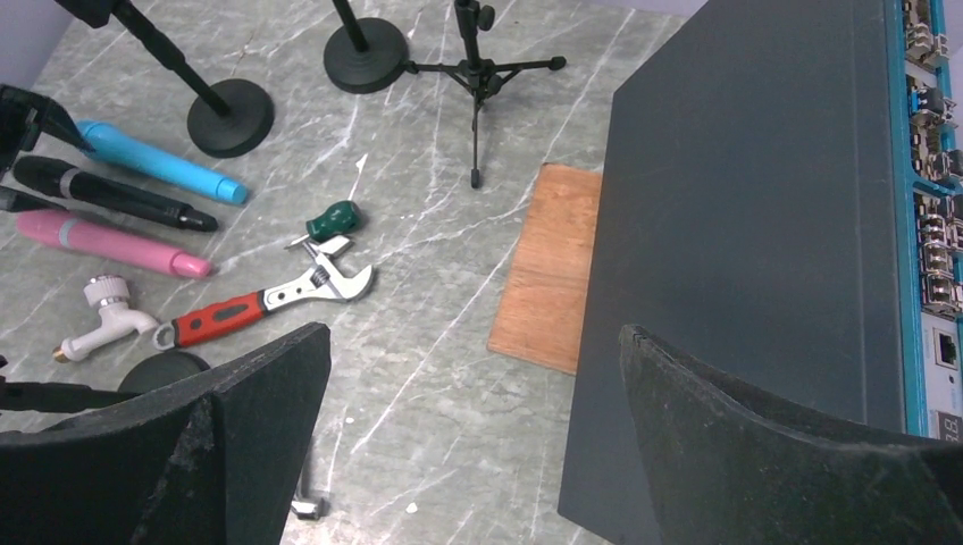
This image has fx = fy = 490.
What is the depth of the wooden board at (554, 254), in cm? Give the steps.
Physical size ≈ 22.0 cm
Opposite edges: (531, 361), (573, 167)
Size in pixels = sqrt((573 - 531)^2 + (361 - 167)^2) = 198 px
Depth = focal length * physical size / size in pixels = 490 * 22.0 / 198 = 54.4 cm
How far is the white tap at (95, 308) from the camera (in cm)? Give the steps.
Physical size ≈ 6.8 cm
Opposite edges: (86, 283), (109, 342)
Size in pixels = sqrt((109 - 86)^2 + (342 - 283)^2) = 63 px
Depth = focal length * physical size / size in pixels = 490 * 6.8 / 63 = 52.9 cm
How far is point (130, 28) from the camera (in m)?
0.466
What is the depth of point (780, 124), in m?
0.304
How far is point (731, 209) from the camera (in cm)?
32.5
